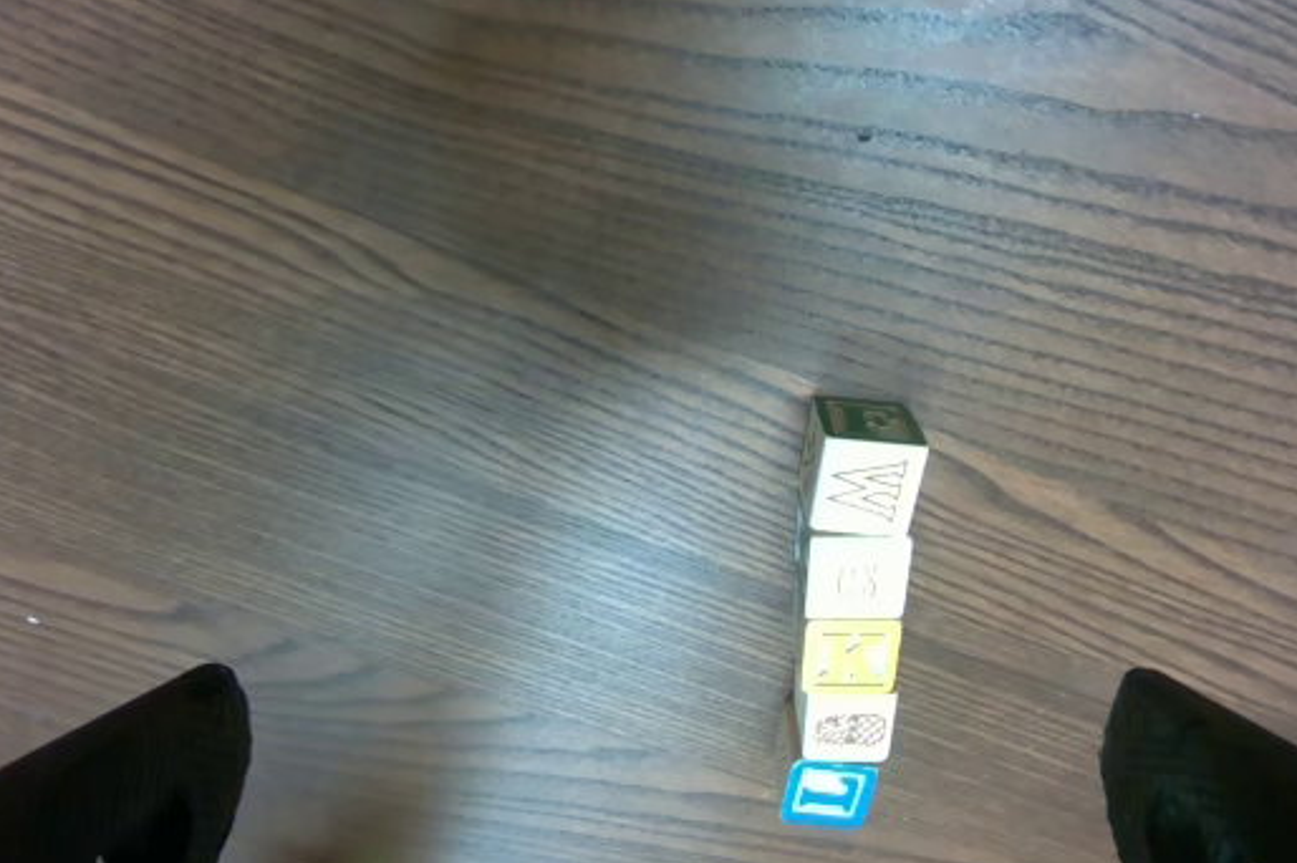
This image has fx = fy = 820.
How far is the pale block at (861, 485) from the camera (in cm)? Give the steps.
Physical span ≈ 4.0 cm
Edge pixels: (857, 532), (870, 401)
Span in the image = √((870 - 857)² + (532 - 401)²) = 132 px
Depth = focal length × physical span / span in the image = 820 × 4.0 / 132 = 24.8 cm
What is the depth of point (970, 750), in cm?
31.8
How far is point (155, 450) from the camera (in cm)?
27.0
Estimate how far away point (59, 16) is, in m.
0.21
